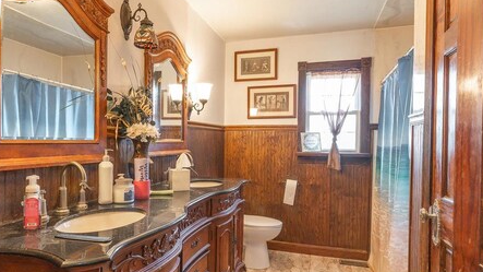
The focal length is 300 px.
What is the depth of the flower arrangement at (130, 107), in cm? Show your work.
Opposite edges: (107, 107), (152, 107)
Real span ≈ 26.6 cm
Span in pixels = 152 - 107 = 45 px
Distance from the camera = focal length × real span / span in pixels = 300 × 26.6 / 45 = 177.3 cm
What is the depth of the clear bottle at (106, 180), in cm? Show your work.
Opposite edges: (105, 149), (105, 204)
Real span ≈ 28.3 cm
Span in pixels = 204 - 149 = 55 px
Distance from the camera = focal length × real span / span in pixels = 300 × 28.3 / 55 = 154.4 cm
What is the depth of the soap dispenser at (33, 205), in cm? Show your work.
Opposite edges: (31, 174), (31, 230)
Real span ≈ 20.7 cm
Span in pixels = 230 - 174 = 56 px
Distance from the camera = focal length × real span / span in pixels = 300 × 20.7 / 56 = 110.9 cm
